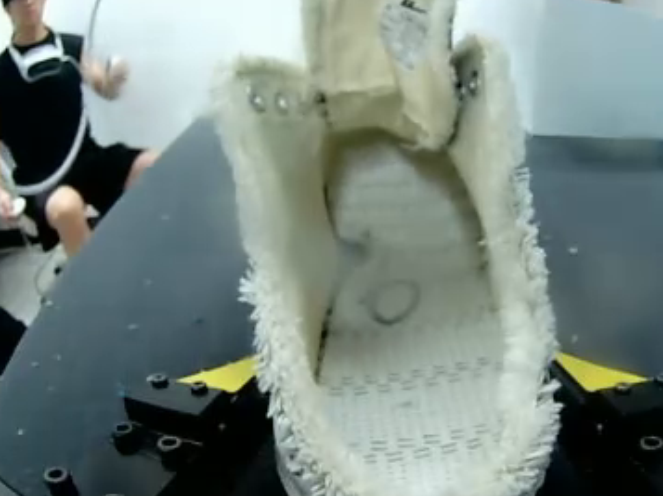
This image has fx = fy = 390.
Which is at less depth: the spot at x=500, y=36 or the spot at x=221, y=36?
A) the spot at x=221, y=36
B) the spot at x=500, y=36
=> B
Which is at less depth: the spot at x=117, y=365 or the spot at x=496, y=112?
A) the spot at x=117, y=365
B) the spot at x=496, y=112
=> B
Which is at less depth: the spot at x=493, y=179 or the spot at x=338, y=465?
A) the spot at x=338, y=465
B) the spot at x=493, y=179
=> A
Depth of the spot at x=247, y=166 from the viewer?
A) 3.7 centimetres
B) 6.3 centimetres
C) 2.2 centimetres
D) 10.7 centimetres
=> D
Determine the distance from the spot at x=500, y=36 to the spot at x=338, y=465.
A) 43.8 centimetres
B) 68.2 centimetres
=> A
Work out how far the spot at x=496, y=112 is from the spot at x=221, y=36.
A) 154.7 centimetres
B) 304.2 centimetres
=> A
